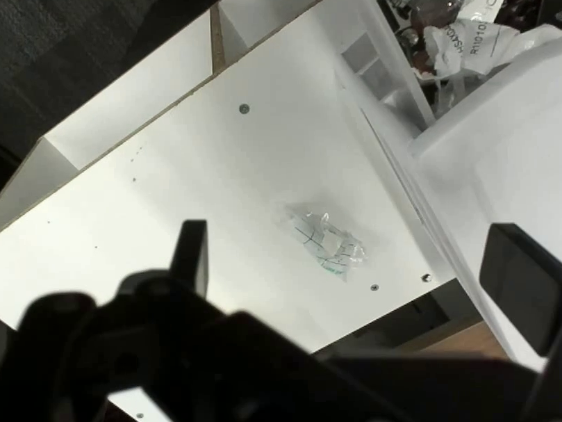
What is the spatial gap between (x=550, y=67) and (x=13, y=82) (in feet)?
3.828

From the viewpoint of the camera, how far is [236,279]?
0.472m

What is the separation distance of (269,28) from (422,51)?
44.4 centimetres

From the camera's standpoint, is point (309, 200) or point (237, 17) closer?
point (309, 200)

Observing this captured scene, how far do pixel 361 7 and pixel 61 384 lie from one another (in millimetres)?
205

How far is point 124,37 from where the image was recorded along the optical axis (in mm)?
1095

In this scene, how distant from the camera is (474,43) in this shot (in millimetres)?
229

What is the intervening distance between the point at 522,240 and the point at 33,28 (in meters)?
1.161

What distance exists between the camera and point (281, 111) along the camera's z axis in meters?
0.393

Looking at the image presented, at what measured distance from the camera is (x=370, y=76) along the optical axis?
1.018ft

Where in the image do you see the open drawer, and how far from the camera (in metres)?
(387, 37), 0.233 metres

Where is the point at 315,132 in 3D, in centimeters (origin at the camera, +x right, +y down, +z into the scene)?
(2.7, -6.2, 40.6)

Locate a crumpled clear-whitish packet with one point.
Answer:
[328,241]

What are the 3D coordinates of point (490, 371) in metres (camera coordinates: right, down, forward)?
(0.037, 0.029, 0.094)

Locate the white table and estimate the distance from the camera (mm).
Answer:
(192, 186), 417 mm

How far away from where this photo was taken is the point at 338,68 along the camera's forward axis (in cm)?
37.2

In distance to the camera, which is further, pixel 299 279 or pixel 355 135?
pixel 299 279

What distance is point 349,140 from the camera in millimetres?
412

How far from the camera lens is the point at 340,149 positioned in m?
0.416

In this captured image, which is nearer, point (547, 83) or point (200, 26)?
point (547, 83)
